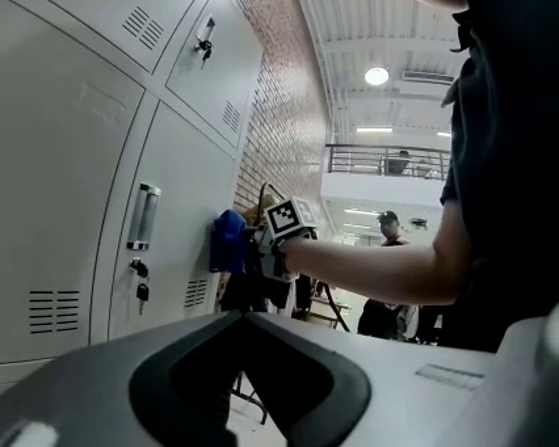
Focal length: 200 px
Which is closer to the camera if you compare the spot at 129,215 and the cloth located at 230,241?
The spot at 129,215

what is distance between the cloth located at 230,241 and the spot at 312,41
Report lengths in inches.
168.4 inches

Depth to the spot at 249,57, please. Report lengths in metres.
0.506 metres

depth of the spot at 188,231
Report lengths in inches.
14.6 inches

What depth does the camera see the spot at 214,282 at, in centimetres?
48.1 centimetres

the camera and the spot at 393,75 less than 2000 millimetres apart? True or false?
False

